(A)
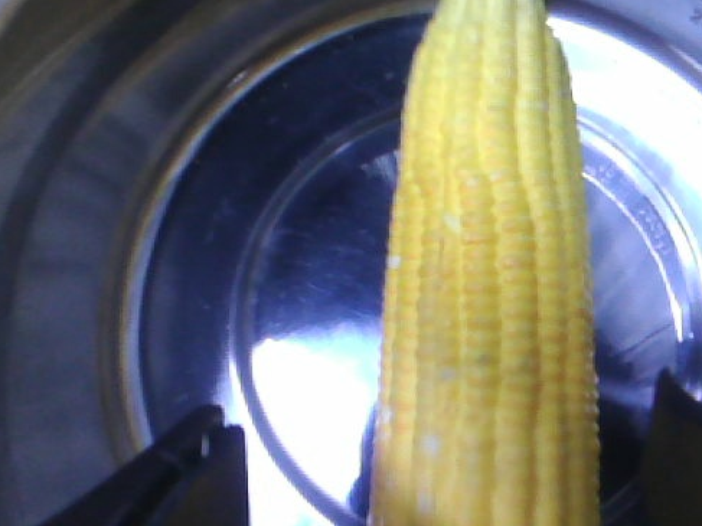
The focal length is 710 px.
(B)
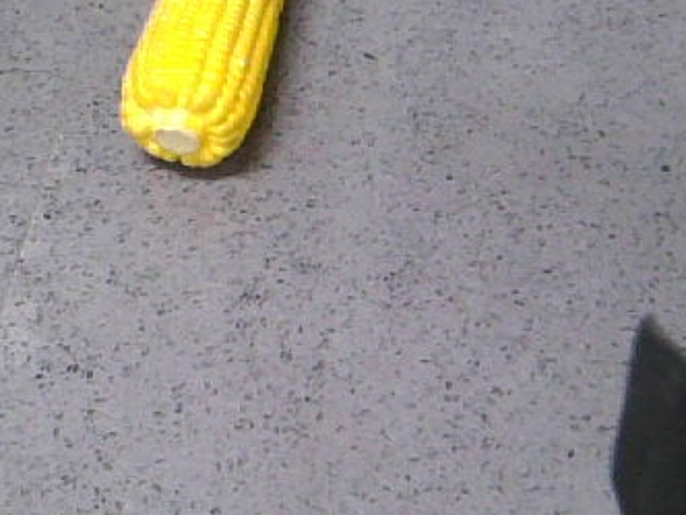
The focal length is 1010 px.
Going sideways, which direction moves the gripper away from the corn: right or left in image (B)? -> right
